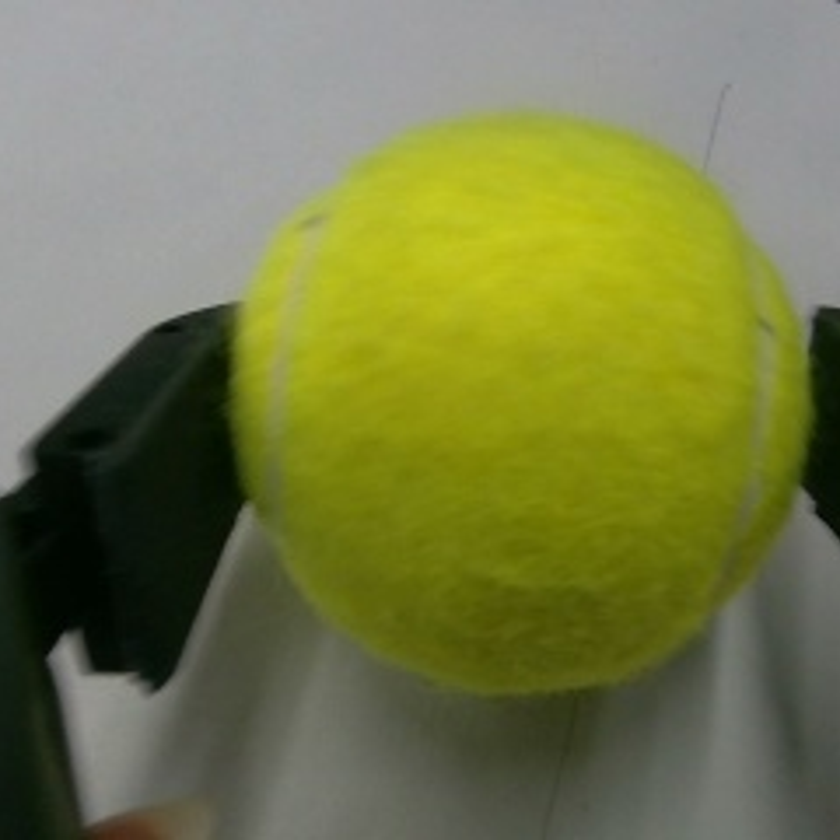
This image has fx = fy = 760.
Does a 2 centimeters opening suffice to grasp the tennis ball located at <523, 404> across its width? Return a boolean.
False

